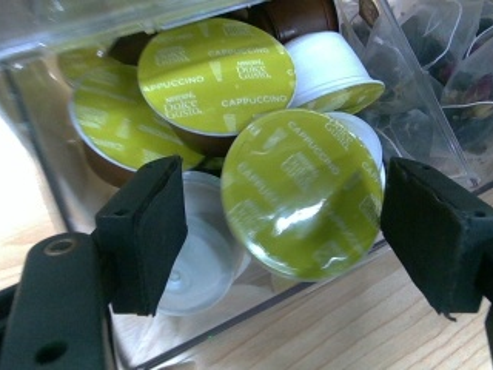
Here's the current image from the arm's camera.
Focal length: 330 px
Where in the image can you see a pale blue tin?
I can't find the pale blue tin in this picture.

